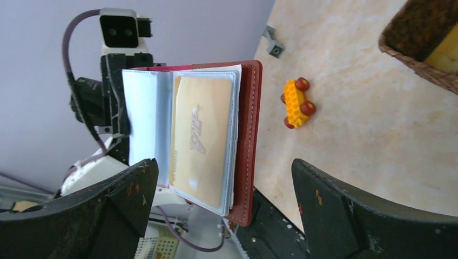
If this photo were mirrored left-to-right, would the yellow-orange toy block at (x=295, y=97) then appear to the left of the tan-gold credit card at (x=202, y=103)? yes
Which way would a fan aimed from the tan-gold credit card at (x=202, y=103) at the yellow-orange toy block at (x=295, y=97) push the air, right or left as seen by the camera? right
Pulled directly away from the camera, would the yellow-orange toy block at (x=295, y=97) lead the way ahead of the tan-gold credit card at (x=202, y=103)? yes
